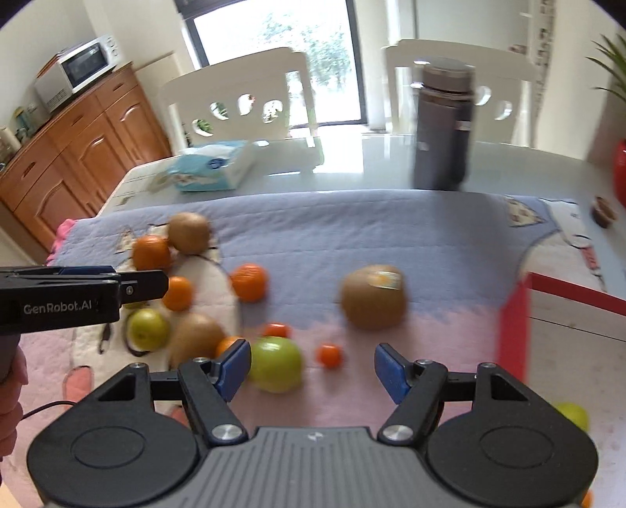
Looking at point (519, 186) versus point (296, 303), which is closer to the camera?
point (296, 303)

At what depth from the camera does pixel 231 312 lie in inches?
11.99

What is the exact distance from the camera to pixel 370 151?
0.465m

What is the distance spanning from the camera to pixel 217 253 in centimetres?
35.5

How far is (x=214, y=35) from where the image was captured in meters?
1.263

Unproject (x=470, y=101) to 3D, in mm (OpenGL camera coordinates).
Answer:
(175, 195, -248)

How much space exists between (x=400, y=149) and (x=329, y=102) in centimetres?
157.4

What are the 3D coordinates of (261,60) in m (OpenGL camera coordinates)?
(-0.109, 0.449, -0.477)

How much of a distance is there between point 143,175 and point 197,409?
696 mm

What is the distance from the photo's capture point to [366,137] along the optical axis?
0.492 metres

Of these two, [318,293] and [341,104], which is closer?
[318,293]

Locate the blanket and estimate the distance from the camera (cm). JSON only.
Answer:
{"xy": [352, 226], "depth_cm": 33.6}

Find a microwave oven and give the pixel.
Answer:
(76, 70)

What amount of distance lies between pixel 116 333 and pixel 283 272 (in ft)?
0.773

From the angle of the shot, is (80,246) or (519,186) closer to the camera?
(519,186)

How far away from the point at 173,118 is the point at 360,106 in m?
1.468

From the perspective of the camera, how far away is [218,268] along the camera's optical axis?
340 mm

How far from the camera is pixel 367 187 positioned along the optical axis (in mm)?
414

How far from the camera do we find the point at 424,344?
0.251 metres
